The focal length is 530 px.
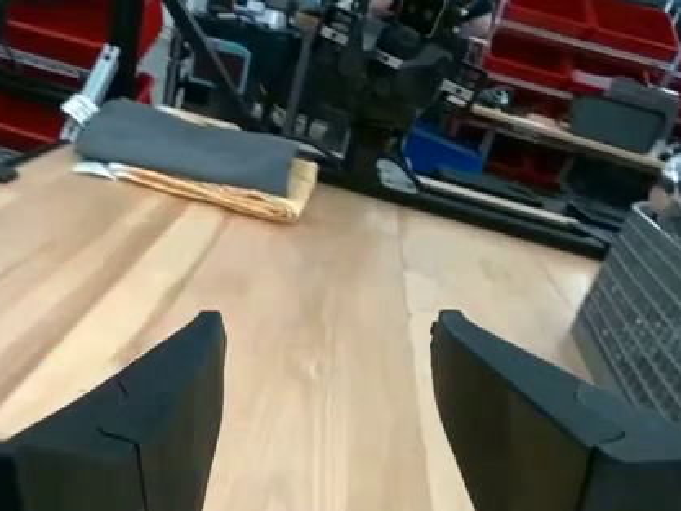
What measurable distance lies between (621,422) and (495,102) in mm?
3592

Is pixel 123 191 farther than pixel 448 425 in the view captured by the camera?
Yes

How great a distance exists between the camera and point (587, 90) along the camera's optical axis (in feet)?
11.492

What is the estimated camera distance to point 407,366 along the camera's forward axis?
401mm

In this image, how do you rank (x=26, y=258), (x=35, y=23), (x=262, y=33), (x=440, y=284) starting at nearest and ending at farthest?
(x=26, y=258), (x=440, y=284), (x=35, y=23), (x=262, y=33)

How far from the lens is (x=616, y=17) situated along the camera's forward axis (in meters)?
3.723

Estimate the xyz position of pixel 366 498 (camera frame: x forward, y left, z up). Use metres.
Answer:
(0.278, -0.013, -0.126)

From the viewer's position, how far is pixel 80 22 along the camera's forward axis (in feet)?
5.009

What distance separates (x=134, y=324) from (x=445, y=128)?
3.194 meters

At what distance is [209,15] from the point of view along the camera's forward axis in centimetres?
257.1

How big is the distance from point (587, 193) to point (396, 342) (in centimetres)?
348.9

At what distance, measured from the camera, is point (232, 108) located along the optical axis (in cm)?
71.5

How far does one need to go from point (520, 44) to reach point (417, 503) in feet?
13.067

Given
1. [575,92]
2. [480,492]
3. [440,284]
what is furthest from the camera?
[575,92]

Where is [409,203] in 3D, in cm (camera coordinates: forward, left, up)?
(75.3, -9.3, 7.3)

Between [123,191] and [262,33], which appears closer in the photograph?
[123,191]

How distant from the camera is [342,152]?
0.786 m

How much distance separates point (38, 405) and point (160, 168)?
36.9 cm

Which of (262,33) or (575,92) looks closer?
(262,33)

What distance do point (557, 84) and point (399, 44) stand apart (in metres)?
3.422

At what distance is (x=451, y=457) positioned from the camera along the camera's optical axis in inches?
12.84

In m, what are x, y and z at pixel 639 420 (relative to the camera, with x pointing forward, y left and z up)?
(0.072, -0.038, -0.021)

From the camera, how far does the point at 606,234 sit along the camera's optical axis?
0.812 metres
